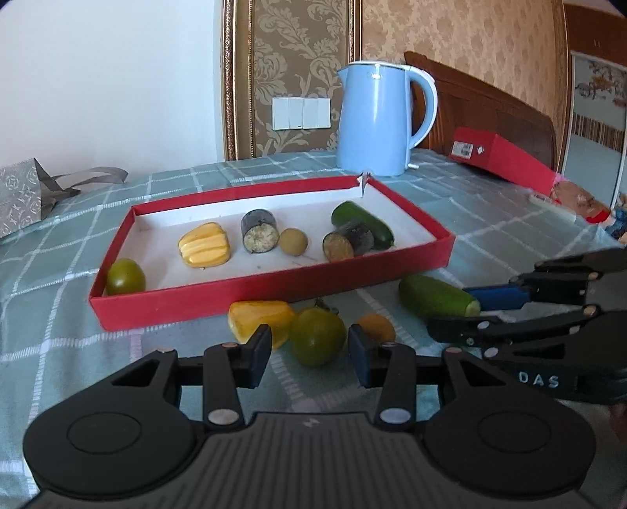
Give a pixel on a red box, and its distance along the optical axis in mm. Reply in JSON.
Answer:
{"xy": [506, 156], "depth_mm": 569}

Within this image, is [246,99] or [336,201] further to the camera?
[246,99]

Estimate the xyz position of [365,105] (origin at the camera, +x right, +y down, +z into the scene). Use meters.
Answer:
(0.107, -0.295, 0.497)

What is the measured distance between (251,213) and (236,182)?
9.21 inches

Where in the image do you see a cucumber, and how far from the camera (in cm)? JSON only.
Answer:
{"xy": [374, 224], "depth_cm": 28.1}

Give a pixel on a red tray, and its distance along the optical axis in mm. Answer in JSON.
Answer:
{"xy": [274, 287], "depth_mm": 206}

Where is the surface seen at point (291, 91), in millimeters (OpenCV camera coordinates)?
(-48, -448, 683)

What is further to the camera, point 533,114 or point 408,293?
point 533,114

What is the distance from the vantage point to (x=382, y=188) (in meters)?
0.366

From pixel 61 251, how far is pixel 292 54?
69.1 cm

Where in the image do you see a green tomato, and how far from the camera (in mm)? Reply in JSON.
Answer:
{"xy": [125, 276], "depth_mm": 196}

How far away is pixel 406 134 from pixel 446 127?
514 millimetres

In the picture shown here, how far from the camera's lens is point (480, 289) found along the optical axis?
0.181m

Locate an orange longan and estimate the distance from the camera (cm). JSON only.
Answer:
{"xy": [376, 326], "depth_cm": 16.0}

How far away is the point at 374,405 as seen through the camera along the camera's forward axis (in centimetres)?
14.8

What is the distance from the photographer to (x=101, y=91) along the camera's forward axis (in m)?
0.510

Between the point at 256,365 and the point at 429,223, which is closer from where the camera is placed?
the point at 256,365

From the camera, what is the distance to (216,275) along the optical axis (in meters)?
0.247

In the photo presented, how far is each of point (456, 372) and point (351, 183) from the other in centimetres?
35.1

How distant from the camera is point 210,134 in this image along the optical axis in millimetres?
717

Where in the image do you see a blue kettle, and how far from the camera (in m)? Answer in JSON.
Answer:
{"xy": [376, 117], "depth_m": 0.502}

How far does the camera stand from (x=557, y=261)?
5.91 inches

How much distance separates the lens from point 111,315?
6.83 inches
